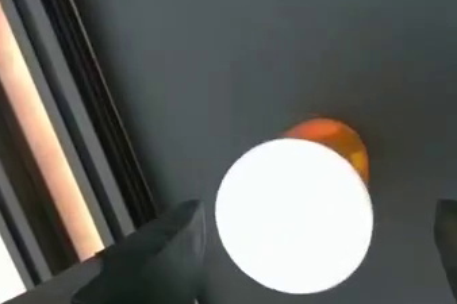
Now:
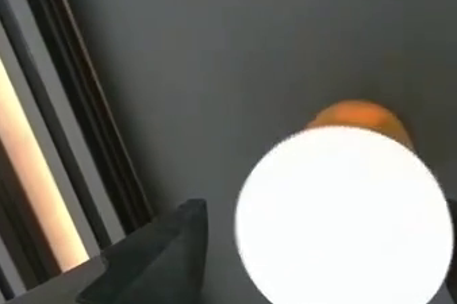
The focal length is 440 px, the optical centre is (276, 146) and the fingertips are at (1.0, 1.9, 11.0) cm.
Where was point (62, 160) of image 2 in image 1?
[85, 169]
